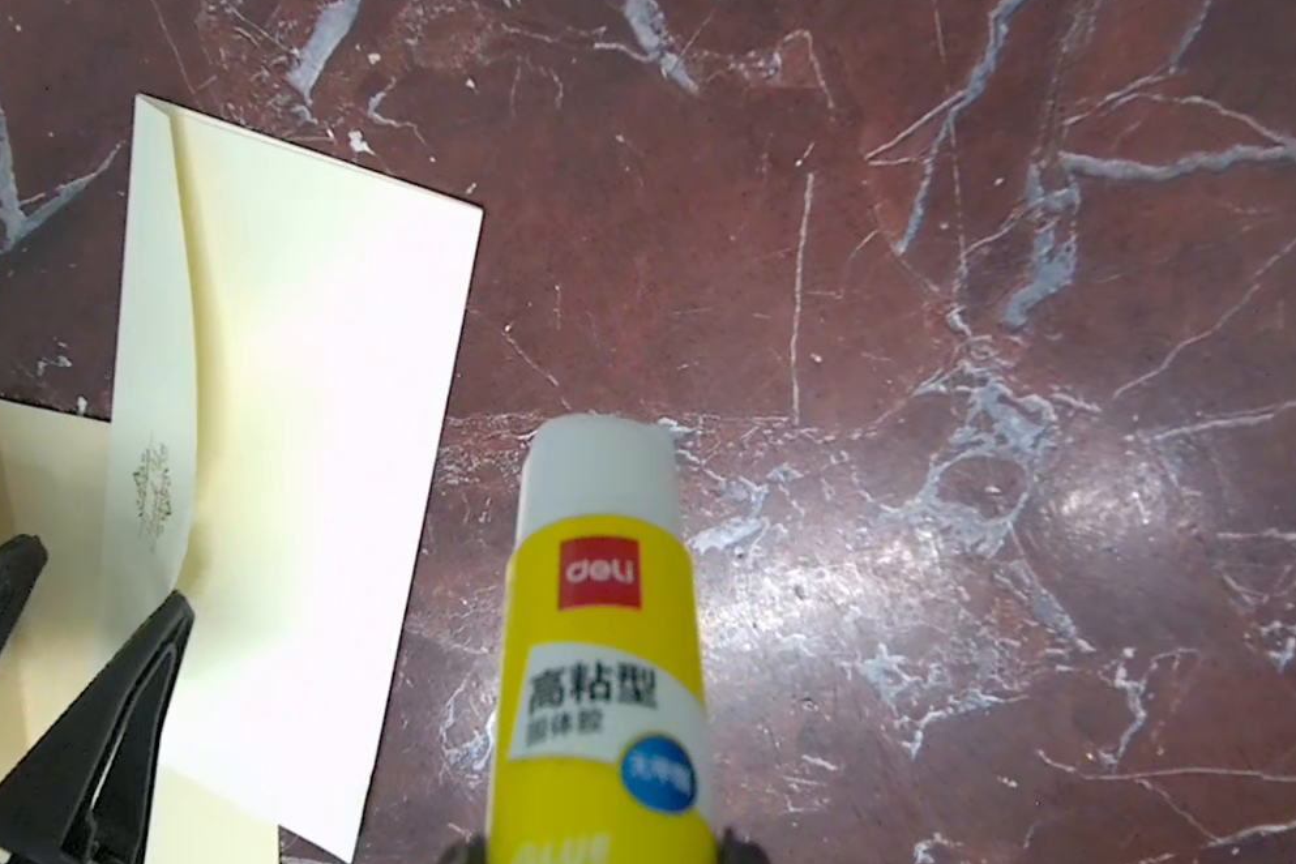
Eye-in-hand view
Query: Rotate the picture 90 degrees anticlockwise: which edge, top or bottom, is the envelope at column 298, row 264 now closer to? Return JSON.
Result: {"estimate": "bottom"}
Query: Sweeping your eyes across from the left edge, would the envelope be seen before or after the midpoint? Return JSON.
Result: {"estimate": "before"}
